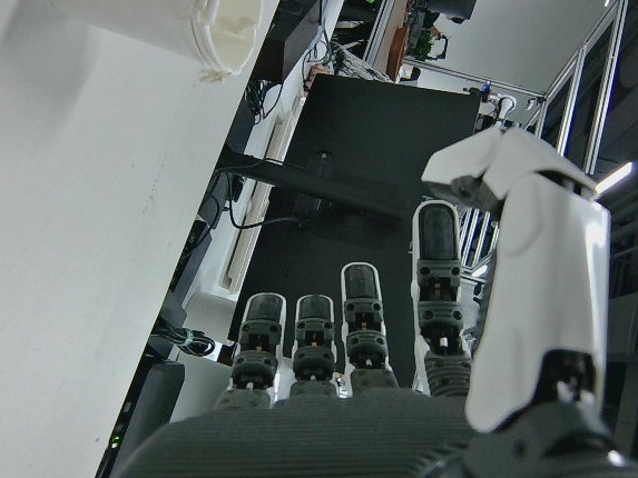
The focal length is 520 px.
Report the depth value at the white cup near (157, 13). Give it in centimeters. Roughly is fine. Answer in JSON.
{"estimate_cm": 30}
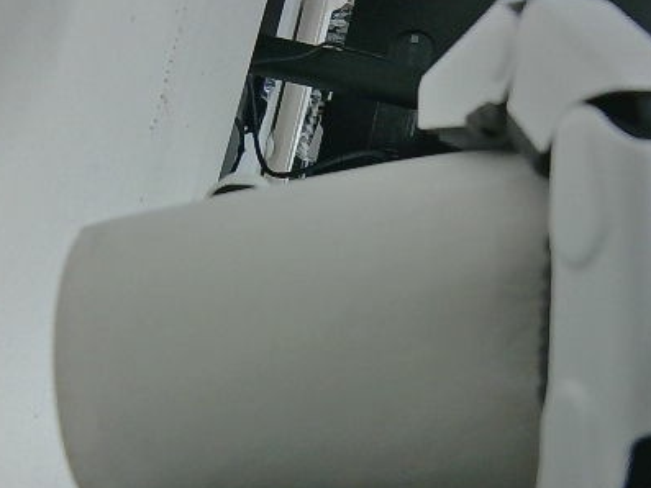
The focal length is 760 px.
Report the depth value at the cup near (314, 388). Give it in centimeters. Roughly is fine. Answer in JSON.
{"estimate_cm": 11}
